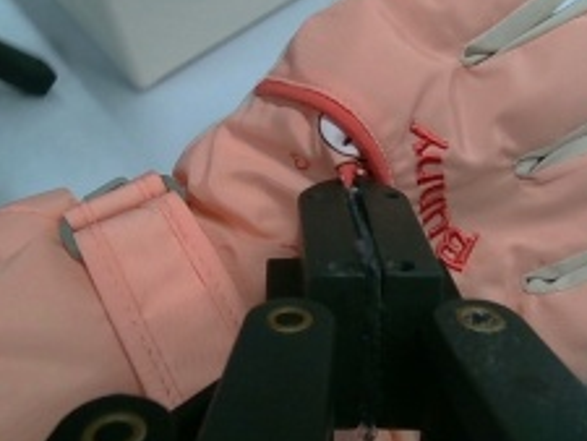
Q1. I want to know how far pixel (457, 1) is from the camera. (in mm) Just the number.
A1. 126

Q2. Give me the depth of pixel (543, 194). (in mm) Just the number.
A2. 138

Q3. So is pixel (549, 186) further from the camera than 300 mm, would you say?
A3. no

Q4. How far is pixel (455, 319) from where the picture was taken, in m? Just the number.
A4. 0.072

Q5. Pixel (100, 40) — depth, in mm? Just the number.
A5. 310

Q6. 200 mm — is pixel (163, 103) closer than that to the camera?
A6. no

